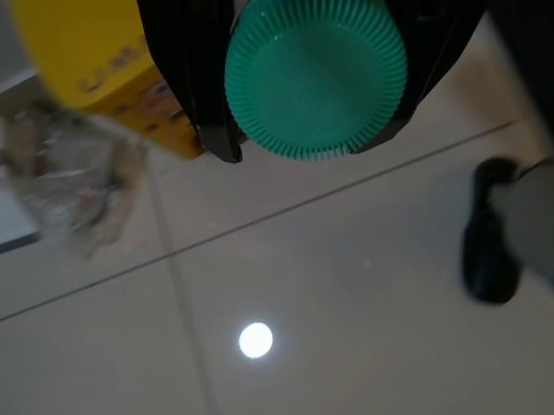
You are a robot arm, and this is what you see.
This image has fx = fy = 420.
Tell me the distance between the camera and the green ribbed cap at (315, 63). Measure in mm. 66 millimeters
From the camera's point of view, is the spot at (2, 162) more than 1000 millimeters away? True or false? false
Checking: how far is the spot at (96, 187) from my camera right now (mm)? 636 millimeters
Need depth of the spot at (224, 242) from the camera. Measure in mm. 611 millimeters
Work out how far the spot at (34, 168) is from the camera's viewpoint. Measure in mm. 648 millimeters
Which would the camera see as farther away: the spot at (351, 48) or the spot at (200, 379)? the spot at (200, 379)
